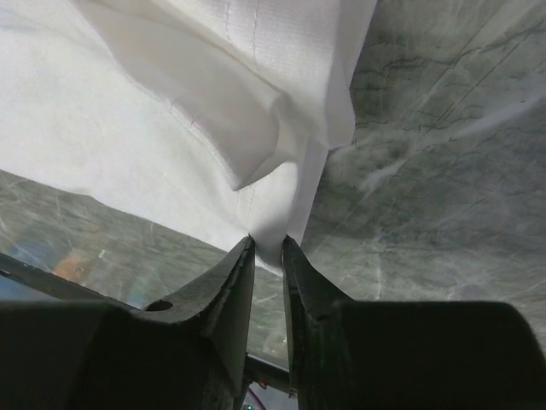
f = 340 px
To center on the white t-shirt seen at [171, 102], the arm must translate left.
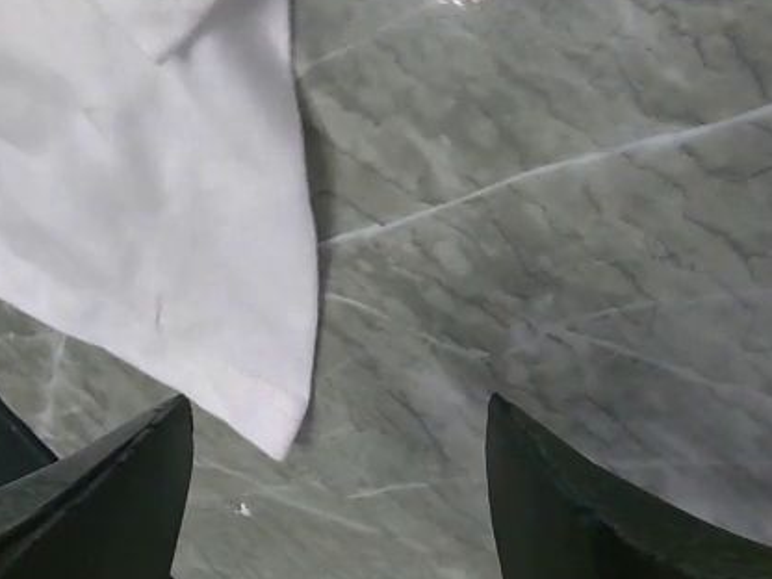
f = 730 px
To center on the shirt seen at [125, 182], the arm must translate left.
